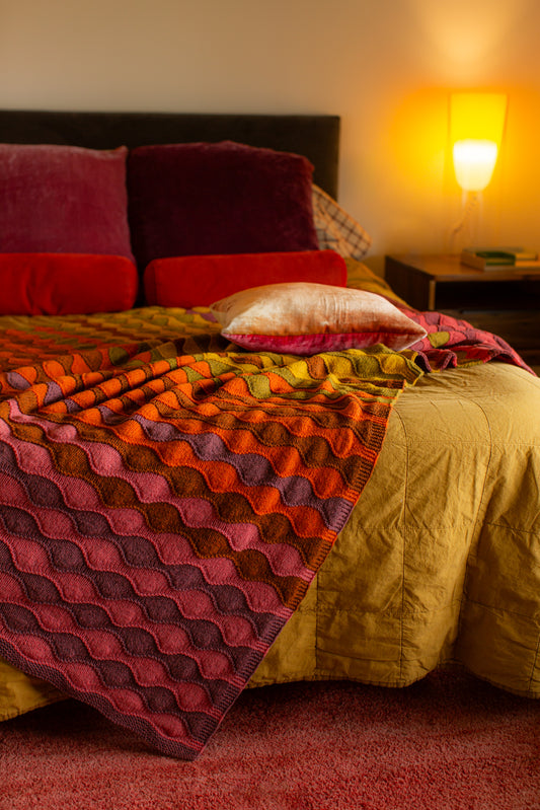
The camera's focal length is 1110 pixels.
* **the pink velvet pillow near (312,319) major axis length:** 0.5 m
* **the red velvet bolster cushion near (235,275) real-world length:** 0.5 m
* **3D distance between the red velvet bolster cushion near (235,275) and the pink velvet pillow near (312,319):** 0.6 m
